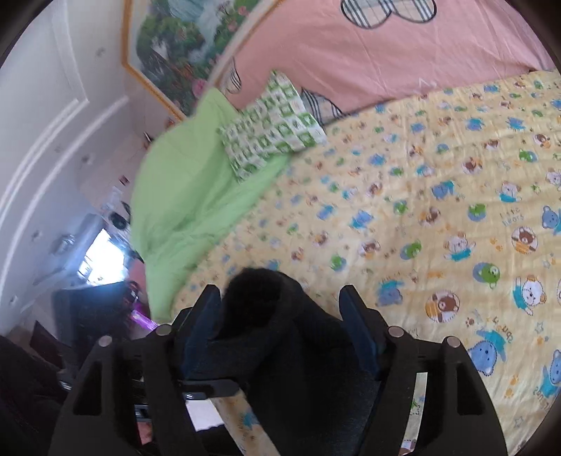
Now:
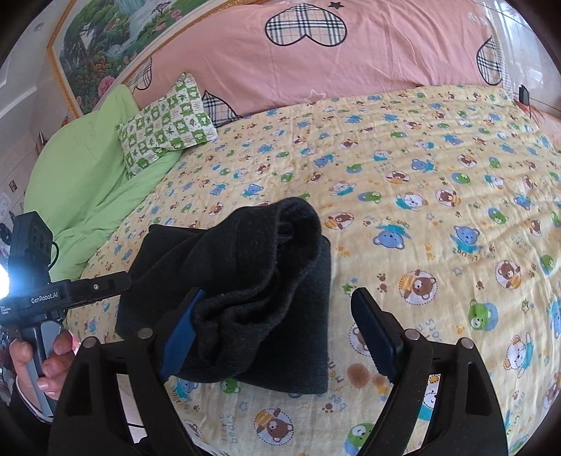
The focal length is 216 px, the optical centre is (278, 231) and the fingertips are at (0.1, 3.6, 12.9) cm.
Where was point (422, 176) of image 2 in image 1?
[551, 242]
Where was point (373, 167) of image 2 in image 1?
[499, 215]
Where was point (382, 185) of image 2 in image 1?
[504, 252]
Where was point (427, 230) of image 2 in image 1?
[527, 351]
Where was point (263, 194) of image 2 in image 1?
[372, 228]
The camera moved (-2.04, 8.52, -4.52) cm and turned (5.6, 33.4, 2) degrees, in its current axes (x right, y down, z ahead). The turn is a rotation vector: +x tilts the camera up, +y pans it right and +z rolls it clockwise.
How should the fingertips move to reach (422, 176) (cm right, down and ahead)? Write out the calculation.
Match in image 1: (551, 242)
Lens distortion: too large to triangulate
Estimated depth ≈ 22.2 cm
Right of the camera ≈ 18.2 cm
Down from the camera ≈ -7.0 cm
From the fingertips = (right, down, depth) − fingertips = (18.2, -7.0, 22.2) − (0.1, 3.6, 12.9) = (18.1, -10.6, 9.3) cm
Between the fingers? no
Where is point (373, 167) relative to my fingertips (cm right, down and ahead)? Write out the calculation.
Match in image 1: (499, 215)
Lens distortion: large, but it mostly cancels out here
Corrected for the turn = (499, 215) rotated by (-5.6, -33.4, -2) degrees = (324, 235)
Disparity in y = 235 − 167 = 68 px
Pixels from centre = 235 − 231 = 4 px
Depth = (focal length × move down − pixels from centre × move ahead) / disparity = (216 × 8.52 − 4 × (-4.52)) / 68 = (1840.32 − (-18.08)) / 68 = 1858.4 / 68 = 27.3 cm
Right of the camera ≈ 13.4 cm
Down from the camera ≈ -9.0 cm
From the fingertips = (right, down, depth) − fingertips = (13.4, -9.0, 27.3) − (0.1, 3.6, 12.9) = (13.3, -12.6, 14.4) cm
Between the fingers? no
